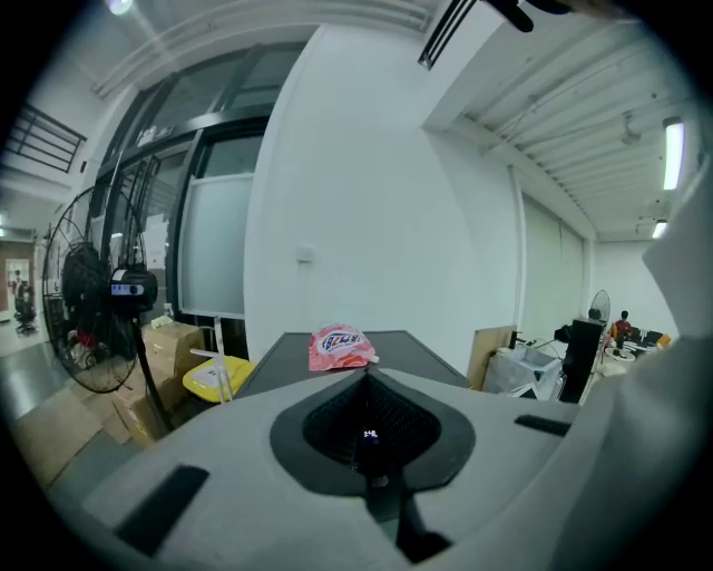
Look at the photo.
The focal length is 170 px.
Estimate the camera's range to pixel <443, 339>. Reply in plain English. The range from the camera to pixel <443, 339> is 1.198 metres.
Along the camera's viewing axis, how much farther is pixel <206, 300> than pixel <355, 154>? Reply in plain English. Subtracting the depth of pixel <355, 154> from that of pixel <206, 300> gives 0.214 metres.
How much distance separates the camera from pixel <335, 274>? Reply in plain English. The scene depth at pixel <335, 274> is 1.015 metres.
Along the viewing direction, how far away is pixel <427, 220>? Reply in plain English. The range from the camera to pixel <427, 220> is 1.096 metres.
